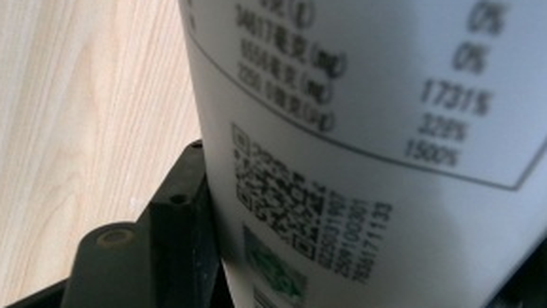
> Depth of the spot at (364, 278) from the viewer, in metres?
About 0.066 m from the camera.
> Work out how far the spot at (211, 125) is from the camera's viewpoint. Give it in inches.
It's 2.6 in away.
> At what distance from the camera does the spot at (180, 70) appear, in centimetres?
I'd estimate 29.4 cm.
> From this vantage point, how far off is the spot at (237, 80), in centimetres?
5.3 cm or so.
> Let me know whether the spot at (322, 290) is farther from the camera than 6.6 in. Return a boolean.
false
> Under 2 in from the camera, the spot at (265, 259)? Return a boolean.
false
